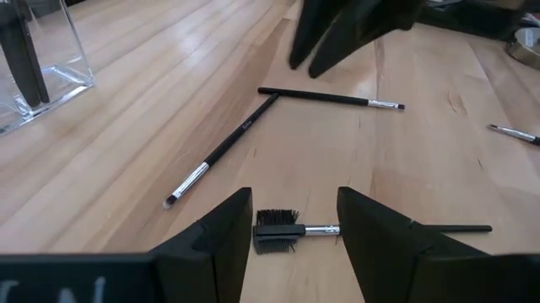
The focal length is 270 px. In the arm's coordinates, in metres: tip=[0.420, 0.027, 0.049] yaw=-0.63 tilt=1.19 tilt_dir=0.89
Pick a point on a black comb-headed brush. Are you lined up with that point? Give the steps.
Black comb-headed brush: pixel (280, 231)
Going straight down, the gripper lands at: (277, 266)
Error right in the image ≈ 0.001 m
Error up in the image ≈ 0.019 m
Image right, in the arm's axes = (cos(yaw), sin(yaw)) = (cos(-0.63), sin(-0.63)) = (0.808, -0.589)
Image up, in the arm's axes = (-sin(yaw), cos(yaw)) = (0.589, 0.808)
Move = error right × image right + error up × image up = 0.001 × (0.808, -0.589) + 0.019 × (0.589, 0.808) = (0.012, 0.015) m
Target = tip + move = (0.420, 0.027) + (0.012, 0.015) = (0.432, 0.042) m
Length of the move = √(0.012² + 0.015²) = 0.019 m
Lined up (within 0.02 m)? 0.019 < 0.02, so yes
